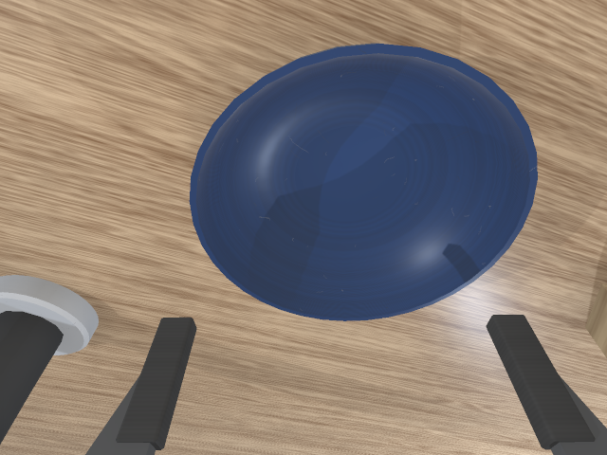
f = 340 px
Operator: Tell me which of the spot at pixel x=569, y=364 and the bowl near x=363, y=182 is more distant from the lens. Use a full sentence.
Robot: Between the bowl near x=363, y=182 and the spot at pixel x=569, y=364, the one that lies farther from the camera is the spot at pixel x=569, y=364.
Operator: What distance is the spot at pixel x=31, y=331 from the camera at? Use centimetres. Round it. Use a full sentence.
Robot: The camera is separated from the spot at pixel x=31, y=331 by 26 cm.
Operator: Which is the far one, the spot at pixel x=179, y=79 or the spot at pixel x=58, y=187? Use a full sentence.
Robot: Of the spot at pixel x=179, y=79 and the spot at pixel x=58, y=187, the more remote from the camera is the spot at pixel x=58, y=187.
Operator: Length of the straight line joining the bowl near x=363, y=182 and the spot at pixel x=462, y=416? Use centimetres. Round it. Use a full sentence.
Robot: From the bowl near x=363, y=182 to the spot at pixel x=462, y=416 it is 39 cm.
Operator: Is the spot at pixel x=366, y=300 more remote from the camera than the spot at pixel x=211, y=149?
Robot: Yes.
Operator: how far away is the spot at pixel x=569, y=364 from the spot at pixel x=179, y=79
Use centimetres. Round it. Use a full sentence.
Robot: The direct distance between the spot at pixel x=179, y=79 and the spot at pixel x=569, y=364 works out to 42 cm.
